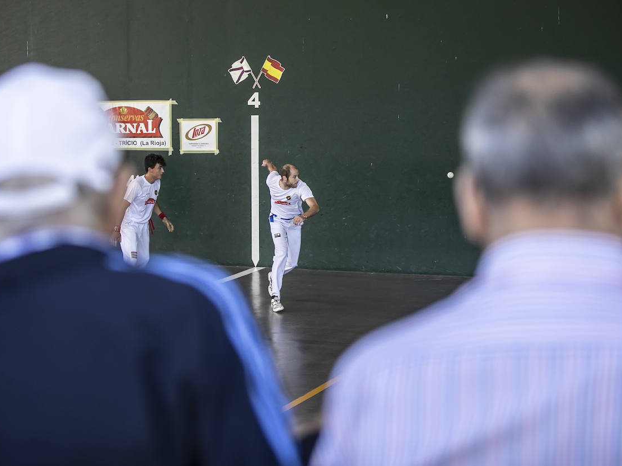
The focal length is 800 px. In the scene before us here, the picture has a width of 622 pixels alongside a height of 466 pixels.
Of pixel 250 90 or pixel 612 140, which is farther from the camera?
pixel 250 90

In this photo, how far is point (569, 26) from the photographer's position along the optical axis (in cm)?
1052

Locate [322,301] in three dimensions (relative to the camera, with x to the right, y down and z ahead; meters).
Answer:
(0.14, 0.83, 9.74)

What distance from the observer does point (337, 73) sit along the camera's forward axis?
11.5 metres

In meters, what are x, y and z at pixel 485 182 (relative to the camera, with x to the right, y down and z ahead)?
(0.23, -0.07, 1.05)

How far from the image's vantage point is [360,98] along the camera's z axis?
11.5m

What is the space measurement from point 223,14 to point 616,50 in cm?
558

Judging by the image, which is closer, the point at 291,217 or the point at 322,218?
the point at 291,217

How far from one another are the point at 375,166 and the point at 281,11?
106 inches

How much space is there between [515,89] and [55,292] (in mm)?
663

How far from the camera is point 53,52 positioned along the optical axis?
42.8 feet

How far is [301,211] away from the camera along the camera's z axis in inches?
383

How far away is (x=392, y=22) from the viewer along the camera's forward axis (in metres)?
11.3

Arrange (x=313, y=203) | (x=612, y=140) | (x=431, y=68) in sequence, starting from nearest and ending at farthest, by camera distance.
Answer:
(x=612, y=140) → (x=313, y=203) → (x=431, y=68)

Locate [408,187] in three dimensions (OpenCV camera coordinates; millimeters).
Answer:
(1400, -657, 11468)

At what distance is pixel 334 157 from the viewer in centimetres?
1170

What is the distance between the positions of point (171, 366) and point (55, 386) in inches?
6.1

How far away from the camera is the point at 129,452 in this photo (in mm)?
1035

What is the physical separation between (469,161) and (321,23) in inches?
426

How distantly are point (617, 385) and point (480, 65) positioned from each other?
10.5 metres

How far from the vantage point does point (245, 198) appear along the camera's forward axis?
12.2 meters

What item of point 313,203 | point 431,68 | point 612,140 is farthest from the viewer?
point 431,68

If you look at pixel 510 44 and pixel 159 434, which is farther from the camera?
pixel 510 44
